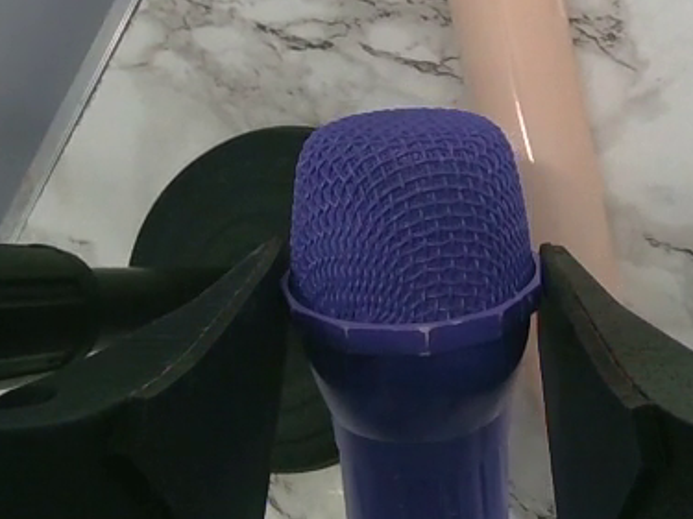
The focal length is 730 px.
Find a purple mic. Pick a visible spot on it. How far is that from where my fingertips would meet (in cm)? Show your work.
Where the fingertips would meet: pixel (414, 261), depth ≈ 14.9 cm
Purple mic: pixel (414, 272), depth ≈ 12.1 cm
Forward = object depth − fingertip depth = 12.1 − 14.9 = -2.8 cm
Right of the fingertips ≈ 0.1 cm
Down from the fingertips ≈ -0.2 cm
Distance = √(forward² + right² + down²) = √((-2.8)² + 0.1² + (-0.2)²) = 2.8 cm
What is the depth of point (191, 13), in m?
0.263
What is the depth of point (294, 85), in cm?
25.0
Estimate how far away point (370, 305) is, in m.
0.121
